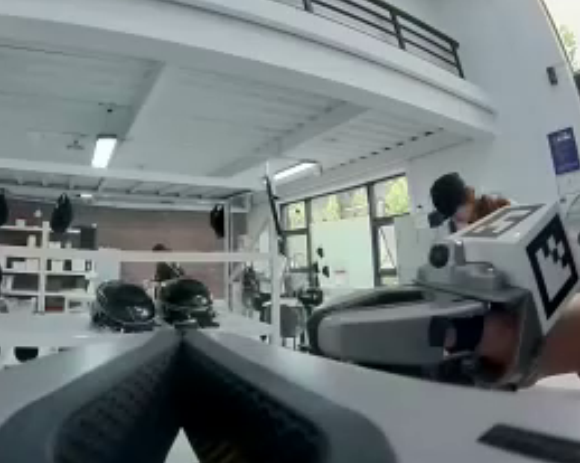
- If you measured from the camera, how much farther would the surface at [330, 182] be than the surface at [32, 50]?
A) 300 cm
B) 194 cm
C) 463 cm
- C)
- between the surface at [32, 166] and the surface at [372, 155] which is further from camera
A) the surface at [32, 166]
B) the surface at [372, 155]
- B)
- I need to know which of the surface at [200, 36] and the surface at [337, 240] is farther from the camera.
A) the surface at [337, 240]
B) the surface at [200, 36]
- A)
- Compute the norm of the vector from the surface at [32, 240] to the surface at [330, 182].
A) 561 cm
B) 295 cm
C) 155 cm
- A)
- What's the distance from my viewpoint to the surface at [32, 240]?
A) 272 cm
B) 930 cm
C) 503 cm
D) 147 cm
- C)
